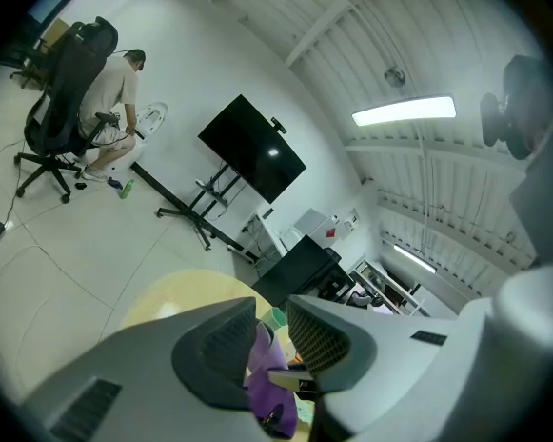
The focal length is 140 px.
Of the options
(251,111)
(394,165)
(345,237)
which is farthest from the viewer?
(345,237)

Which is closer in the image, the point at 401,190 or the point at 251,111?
the point at 251,111

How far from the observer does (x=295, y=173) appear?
2952mm

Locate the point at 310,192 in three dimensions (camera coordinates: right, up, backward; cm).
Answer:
(102.4, 84.4, -421.6)

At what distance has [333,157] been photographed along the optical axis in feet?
13.327

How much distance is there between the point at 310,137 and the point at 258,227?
2884 mm

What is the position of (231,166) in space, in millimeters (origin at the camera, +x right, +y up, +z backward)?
(-835, 1030, -2549)

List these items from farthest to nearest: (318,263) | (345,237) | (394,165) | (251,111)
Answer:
(345,237)
(394,165)
(251,111)
(318,263)

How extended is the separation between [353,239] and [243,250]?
435.2cm

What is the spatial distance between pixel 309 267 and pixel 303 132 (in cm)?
352.8

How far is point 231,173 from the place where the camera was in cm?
311.0

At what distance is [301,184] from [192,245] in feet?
10.338

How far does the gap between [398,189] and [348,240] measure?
8.607 ft

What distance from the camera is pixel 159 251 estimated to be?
5.983 feet

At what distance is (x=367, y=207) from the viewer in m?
5.083

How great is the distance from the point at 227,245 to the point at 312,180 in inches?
120.33

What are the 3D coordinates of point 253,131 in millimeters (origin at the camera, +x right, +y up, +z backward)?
(-424, 1671, -2448)

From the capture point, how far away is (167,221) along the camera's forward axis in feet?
8.064

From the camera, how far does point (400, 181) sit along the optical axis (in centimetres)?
354.8

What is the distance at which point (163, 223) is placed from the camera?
233.3cm

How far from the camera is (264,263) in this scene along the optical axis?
4.084 metres

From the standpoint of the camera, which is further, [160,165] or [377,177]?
[377,177]

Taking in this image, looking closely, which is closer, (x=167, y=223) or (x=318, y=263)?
(x=318, y=263)
